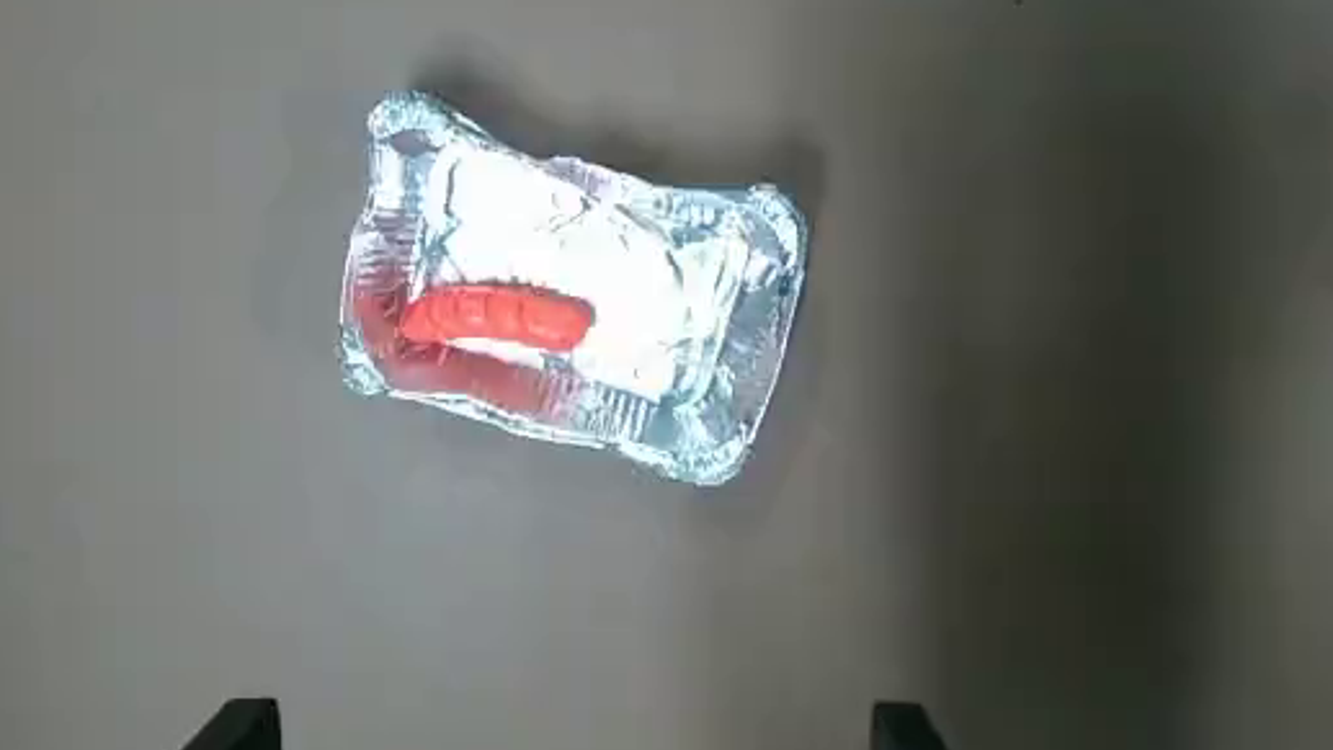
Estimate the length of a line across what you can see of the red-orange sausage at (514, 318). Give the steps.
Real span ≈ 10.4 cm
Edge pixels: (400, 318), (594, 318)
Span in pixels = 594 - 400 = 194 px
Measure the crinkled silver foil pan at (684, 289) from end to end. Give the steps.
Real span ≈ 23.1 cm
Edge pixels: (352, 234), (786, 350)
Span in pixels = √((786 - 352)² + (350 - 234)²) = 449 px
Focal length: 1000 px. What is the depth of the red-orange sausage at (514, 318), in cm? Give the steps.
Depth = focal length × real span / span in pixels = 1000 × 10.4 / 194 = 53.6 cm
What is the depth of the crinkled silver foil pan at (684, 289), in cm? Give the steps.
Depth = focal length × real span / span in pixels = 1000 × 23.1 / 449 = 51.4 cm
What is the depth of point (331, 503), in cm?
58.3
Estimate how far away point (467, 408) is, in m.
0.520
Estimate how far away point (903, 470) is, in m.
0.565
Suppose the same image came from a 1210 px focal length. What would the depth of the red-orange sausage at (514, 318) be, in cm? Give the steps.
Depth = focal length × real span / span in pixels = 1210 × 10.4 / 194 = 64.9 cm
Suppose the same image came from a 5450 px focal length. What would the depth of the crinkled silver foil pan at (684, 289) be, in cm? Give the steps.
Depth = focal length × real span / span in pixels = 5450 × 23.1 / 449 = 280.4 cm
